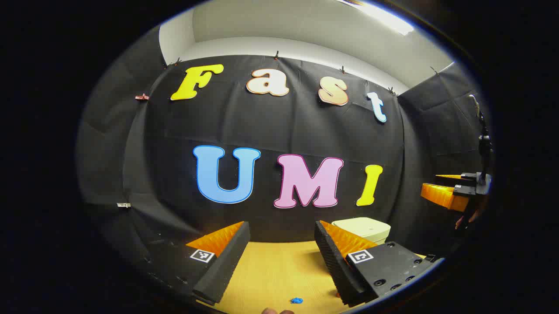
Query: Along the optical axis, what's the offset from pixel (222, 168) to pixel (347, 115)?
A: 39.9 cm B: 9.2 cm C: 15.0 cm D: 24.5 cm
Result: B: 9.2 cm
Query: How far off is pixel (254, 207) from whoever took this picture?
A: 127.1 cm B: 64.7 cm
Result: B: 64.7 cm
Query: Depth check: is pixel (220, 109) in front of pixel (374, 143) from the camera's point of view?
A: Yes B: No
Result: A: Yes
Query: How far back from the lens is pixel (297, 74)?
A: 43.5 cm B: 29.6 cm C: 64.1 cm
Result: C: 64.1 cm
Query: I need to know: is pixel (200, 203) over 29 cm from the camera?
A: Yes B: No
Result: A: Yes
